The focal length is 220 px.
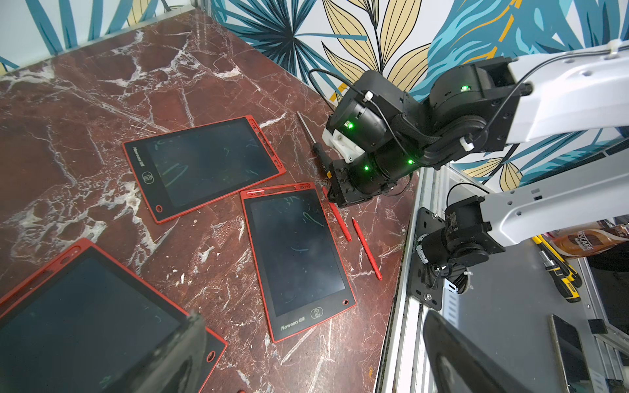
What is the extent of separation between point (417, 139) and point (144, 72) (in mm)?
502

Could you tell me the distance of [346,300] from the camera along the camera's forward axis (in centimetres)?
36.3

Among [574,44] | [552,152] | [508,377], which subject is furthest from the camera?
[552,152]

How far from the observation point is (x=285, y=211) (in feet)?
1.29

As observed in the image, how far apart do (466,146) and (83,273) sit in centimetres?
44.2

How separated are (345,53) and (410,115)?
413 millimetres

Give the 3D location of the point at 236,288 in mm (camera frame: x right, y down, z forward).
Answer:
(-110, 124, 314)

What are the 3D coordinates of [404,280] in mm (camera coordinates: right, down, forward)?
(172, 151, 418)

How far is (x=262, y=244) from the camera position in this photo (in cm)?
35.3

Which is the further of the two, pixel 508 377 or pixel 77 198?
pixel 77 198

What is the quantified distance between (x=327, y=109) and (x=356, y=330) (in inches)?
18.36

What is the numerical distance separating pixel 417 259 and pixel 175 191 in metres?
0.45

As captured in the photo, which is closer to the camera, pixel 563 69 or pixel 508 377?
pixel 508 377

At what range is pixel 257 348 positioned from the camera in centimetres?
29.2

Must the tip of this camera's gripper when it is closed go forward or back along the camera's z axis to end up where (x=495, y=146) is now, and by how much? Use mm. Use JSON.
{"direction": "forward", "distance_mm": 117}

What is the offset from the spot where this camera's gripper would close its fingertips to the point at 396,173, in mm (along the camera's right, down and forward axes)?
(106, -77, 187)

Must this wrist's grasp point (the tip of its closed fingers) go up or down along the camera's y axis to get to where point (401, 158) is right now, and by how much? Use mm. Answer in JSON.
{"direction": "up", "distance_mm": 92}

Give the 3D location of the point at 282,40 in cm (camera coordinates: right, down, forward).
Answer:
(-8.5, -39.6, 59.9)

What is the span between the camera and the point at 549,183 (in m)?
0.29

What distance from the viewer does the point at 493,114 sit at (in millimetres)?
191

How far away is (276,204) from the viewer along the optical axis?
15.46 inches

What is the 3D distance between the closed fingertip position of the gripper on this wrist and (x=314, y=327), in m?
0.27

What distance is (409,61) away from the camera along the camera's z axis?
51.3cm

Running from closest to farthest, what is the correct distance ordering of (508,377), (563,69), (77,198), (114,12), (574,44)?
1. (508,377)
2. (563,69)
3. (77,198)
4. (574,44)
5. (114,12)

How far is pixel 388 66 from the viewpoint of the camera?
54.0 centimetres

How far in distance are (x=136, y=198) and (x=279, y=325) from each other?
269 mm

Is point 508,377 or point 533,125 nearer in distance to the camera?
point 508,377
